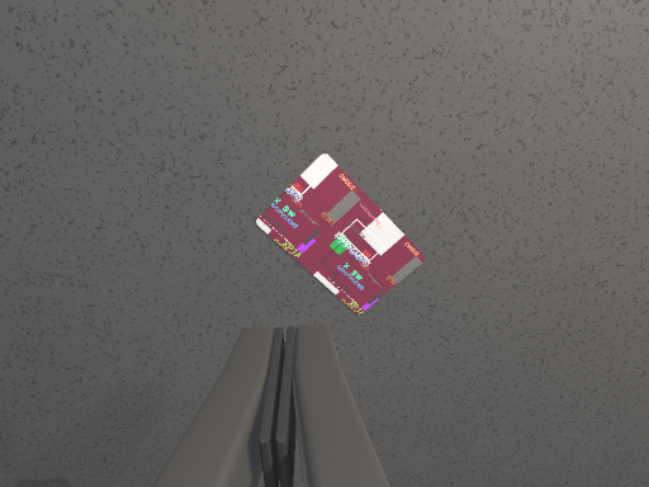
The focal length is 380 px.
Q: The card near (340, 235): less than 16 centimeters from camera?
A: No
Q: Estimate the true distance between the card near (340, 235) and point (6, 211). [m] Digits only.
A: 0.177
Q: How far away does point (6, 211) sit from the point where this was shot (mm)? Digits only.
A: 198
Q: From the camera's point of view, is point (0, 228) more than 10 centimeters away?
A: Yes
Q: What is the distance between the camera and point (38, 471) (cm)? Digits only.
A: 26.7
